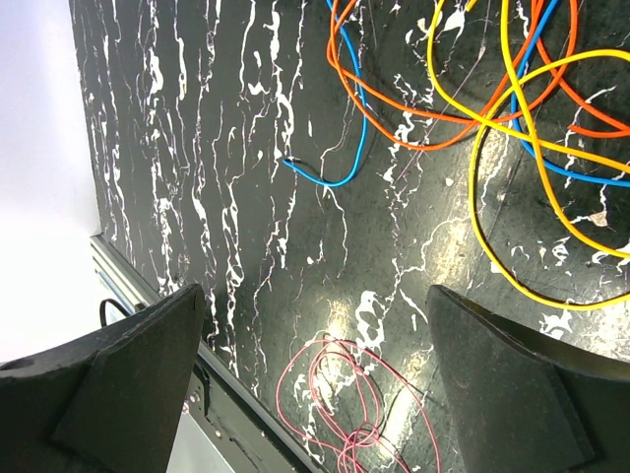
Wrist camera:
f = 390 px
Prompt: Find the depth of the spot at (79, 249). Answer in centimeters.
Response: About 70.3 cm.

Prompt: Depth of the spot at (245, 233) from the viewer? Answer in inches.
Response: About 13.4 in.

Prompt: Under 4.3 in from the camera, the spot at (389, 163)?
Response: No.

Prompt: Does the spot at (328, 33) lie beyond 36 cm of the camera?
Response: No.

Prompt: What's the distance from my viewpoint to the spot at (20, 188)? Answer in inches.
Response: About 23.5 in.

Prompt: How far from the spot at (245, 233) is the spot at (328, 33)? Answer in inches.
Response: About 7.0 in.

